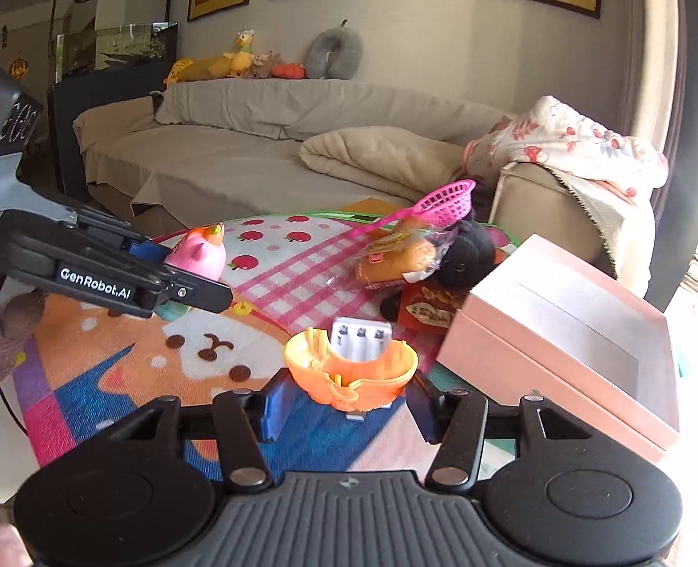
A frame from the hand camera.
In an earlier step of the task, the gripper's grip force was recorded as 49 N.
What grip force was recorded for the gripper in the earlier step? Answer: 49 N
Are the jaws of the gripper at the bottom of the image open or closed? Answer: Open, with a gap between them
I'd like the distance from the camera to the black plush near (470,250). I need it in millimetres. Tell me briefly. Answer: The black plush near (470,250) sits 331 mm from the camera.
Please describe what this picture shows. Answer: The picture shows a black gripper at an orange plastic piece above a colourful patterned mat holding various items and a pink box, with another gripper labelled GenRobot.AI at the left and a covered sofa in the background.
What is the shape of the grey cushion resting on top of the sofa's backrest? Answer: U-shaped, like a neck pillow
